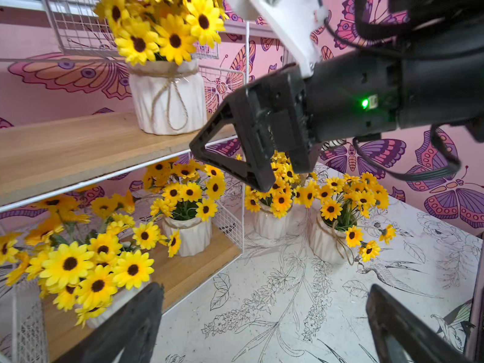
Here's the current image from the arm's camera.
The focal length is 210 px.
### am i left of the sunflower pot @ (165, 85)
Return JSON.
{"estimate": false}

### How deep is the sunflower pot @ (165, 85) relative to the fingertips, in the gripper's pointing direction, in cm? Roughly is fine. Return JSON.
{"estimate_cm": 19}

